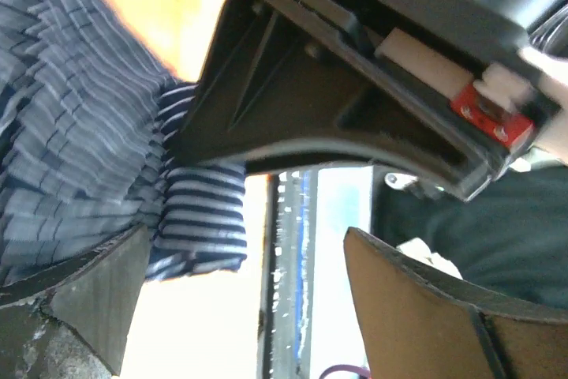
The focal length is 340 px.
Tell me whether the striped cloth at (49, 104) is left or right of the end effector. left
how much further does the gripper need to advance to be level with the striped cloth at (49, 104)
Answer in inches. approx. 0.3 in
